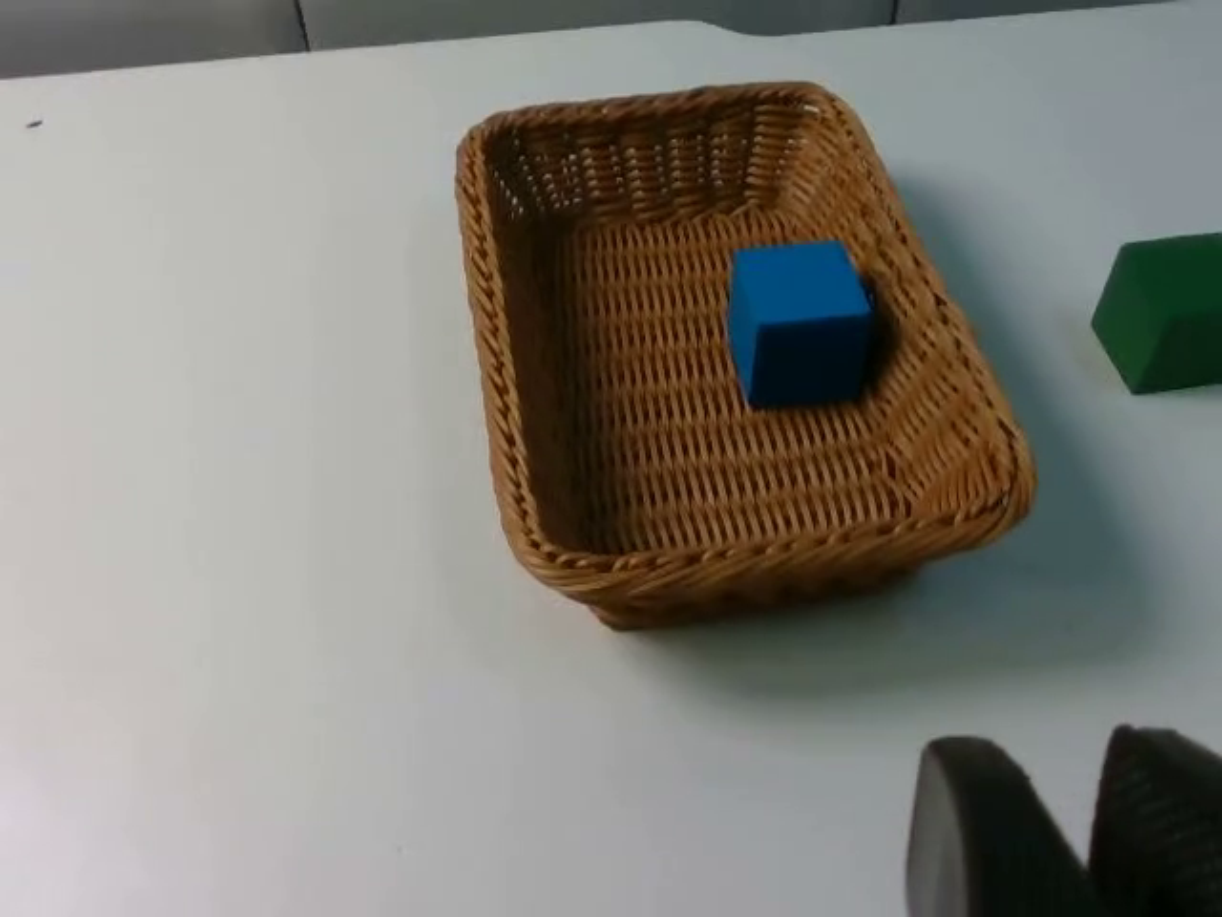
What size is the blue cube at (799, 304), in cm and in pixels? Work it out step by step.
Physical size ≈ 7.1 cm
Endpoints: (797, 246), (805, 406)
Apparent size = √((805 - 797)² + (406 - 246)²) = 160 px
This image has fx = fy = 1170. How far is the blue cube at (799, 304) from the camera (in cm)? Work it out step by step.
Distance from the camera = focal length · physical size / apparent size = 1170 · 7.1 / 160 = 51.9 cm
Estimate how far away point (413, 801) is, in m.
0.43
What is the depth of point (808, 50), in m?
0.74
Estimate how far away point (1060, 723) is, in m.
0.44
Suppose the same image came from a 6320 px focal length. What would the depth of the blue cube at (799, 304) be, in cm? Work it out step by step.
Distance from the camera = focal length · physical size / apparent size = 6320 · 7.1 / 160 = 280.4 cm
